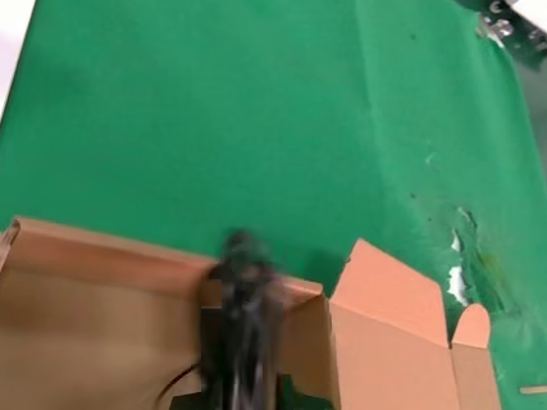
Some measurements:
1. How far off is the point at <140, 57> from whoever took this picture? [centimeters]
34.7 cm or so.
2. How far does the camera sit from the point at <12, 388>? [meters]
Looks like 0.227 m.
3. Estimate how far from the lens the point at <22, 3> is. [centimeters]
Looks like 30.6 cm.
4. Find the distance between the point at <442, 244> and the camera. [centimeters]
Depth: 46.9 cm.
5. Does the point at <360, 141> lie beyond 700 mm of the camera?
No.
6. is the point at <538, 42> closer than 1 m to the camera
No.
